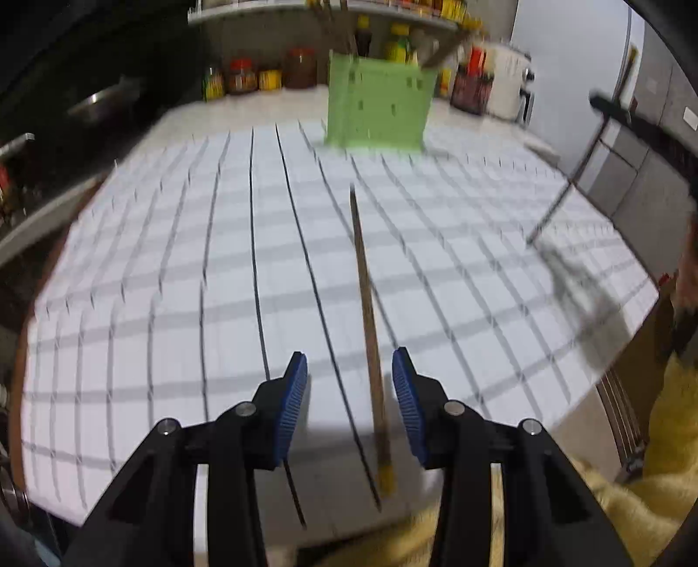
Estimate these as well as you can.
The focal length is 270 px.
1. What is the distance between the camera and the surface at 252,131?
36.5 centimeters.
2. Tell me whether the surface at 460,146 is closer to the camera than the surface at 433,102. Yes or no?
Yes.
3. I need to know which is nearer the camera, the surface at 329,472 or the surface at 167,284.
The surface at 329,472.
4. Looking at this photo, is the surface at 380,100 or the surface at 357,227 farther from where the picture was taken?
The surface at 380,100.
5. What is the true 3D distance from the surface at 460,146 to the surface at 329,472?
49.2 centimeters.
